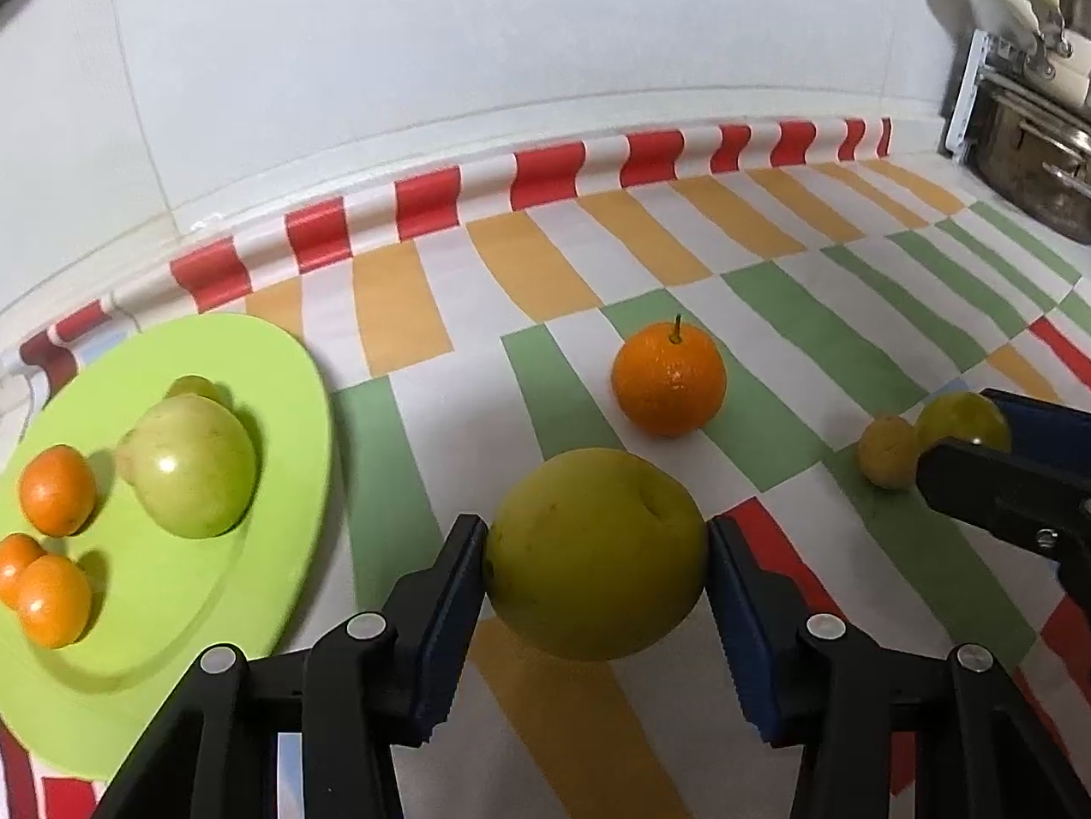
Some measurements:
Which vertical rule-of-thirds line is the small yellow fruit @ [889, 450] farther from: right or left? left
If this photo were flipped horizontally, which side of the green tomato @ [965, 415] would the large yellow fruit @ [598, 543] appear on, right or left? right
To bring the camera into contact with one of the large yellow fruit @ [598, 543] or the orange @ [669, 369], which needs less travel? the large yellow fruit
In the camera image, which way should you not move to go from the large yellow fruit @ [598, 543] toward the small yellow fruit @ [889, 450], left or right? left
If the lens is focused on the large yellow fruit @ [598, 543], should I tell the photographer to turn the focus nearer or farther to sharpen the orange @ [669, 369]? farther
First claim: the green tomato @ [965, 415] is nearer the camera than the small yellow fruit @ [889, 450]. Second claim: the small yellow fruit @ [889, 450] is nearer the camera than the green tomato @ [965, 415]. Which is false, the first claim or the second claim? the second claim
